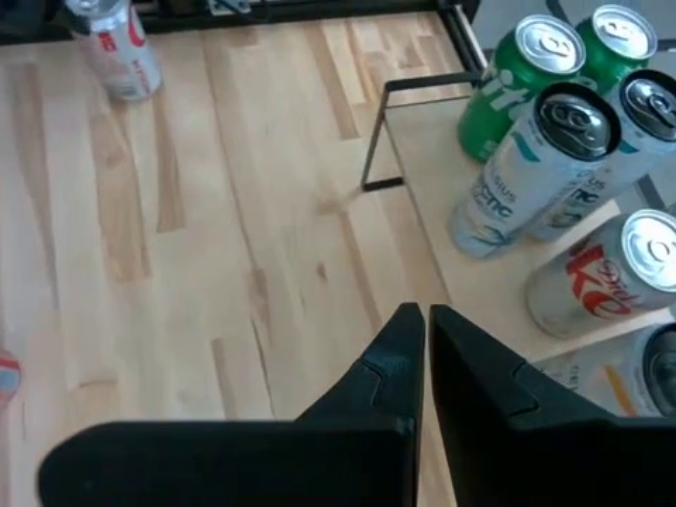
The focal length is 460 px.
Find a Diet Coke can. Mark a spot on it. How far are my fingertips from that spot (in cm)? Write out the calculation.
Where the fingertips would meet: at (435, 327), depth ≈ 10.9 cm
Diet Coke can: at (624, 273), depth ≈ 27.5 cm
Forward = object depth - fingertip depth = 27.5 - 10.9 = 16.6 cm
Right of the fingertips ≈ 13.0 cm
Down from the fingertips ≈ -0.4 cm
Distance = √(forward² + right² + down²) = √(16.6² + 13.0² + (-0.4)²) = 21.1 cm
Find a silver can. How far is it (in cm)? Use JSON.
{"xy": [561, 140], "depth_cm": 25.0}
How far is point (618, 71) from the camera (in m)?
0.34
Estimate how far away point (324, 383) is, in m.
0.47
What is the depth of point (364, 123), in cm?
59.4
